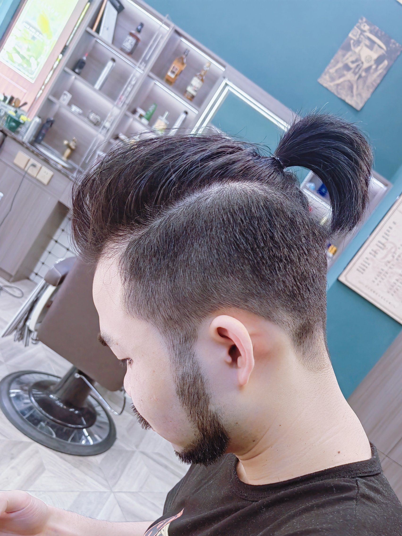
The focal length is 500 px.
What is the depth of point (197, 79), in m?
3.491
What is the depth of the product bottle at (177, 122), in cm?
359.4
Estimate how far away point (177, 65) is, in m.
3.506
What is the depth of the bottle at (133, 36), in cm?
352.5
